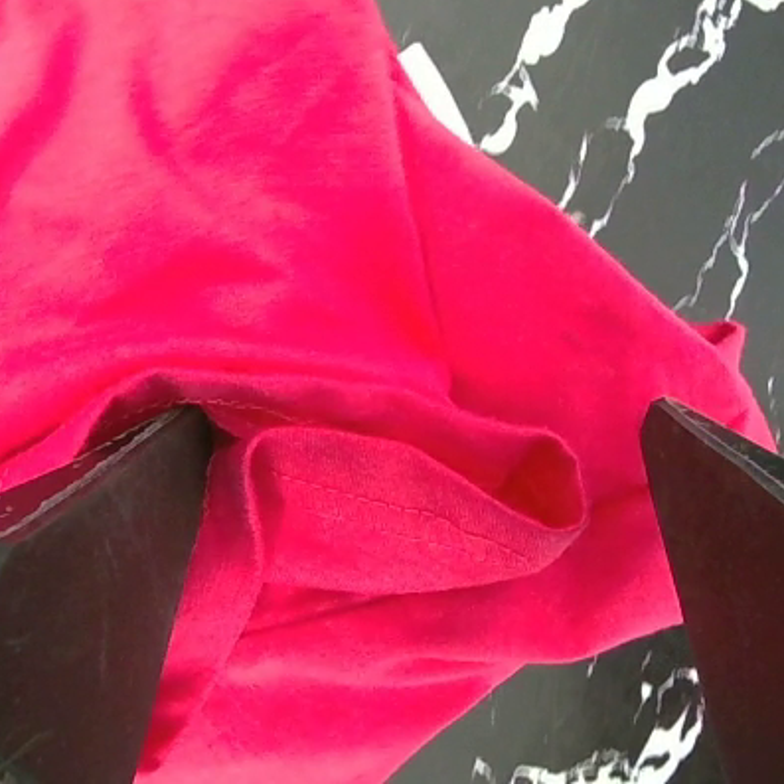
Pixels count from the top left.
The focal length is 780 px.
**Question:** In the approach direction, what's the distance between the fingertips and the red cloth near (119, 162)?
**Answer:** Around 2.4cm.

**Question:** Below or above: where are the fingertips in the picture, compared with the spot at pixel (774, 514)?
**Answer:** Above.

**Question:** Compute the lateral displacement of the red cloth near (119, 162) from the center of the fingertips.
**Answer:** Left by 5.1cm.

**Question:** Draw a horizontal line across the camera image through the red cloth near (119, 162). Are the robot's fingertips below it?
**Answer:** Yes.

